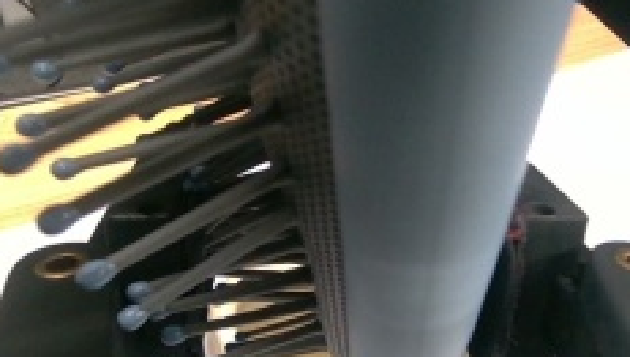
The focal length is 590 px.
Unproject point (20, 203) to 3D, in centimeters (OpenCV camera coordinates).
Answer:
(-16.0, 1.3, 31.3)

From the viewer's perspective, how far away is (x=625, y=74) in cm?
47.4

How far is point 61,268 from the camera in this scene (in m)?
0.078

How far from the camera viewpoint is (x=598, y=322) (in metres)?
0.075

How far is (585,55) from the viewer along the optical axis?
1.661 feet

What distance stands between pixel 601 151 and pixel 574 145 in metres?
0.020

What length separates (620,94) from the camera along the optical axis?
0.459m

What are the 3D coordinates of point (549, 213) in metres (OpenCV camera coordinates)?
(0.034, 0.005, 0.087)

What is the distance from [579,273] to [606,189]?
342 mm

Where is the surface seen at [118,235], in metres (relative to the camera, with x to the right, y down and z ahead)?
(-0.028, 0.008, 0.082)

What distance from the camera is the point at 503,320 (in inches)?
3.44

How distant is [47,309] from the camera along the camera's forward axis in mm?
70

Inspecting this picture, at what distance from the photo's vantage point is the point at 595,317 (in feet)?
0.250

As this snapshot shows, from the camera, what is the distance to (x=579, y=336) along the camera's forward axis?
0.081m
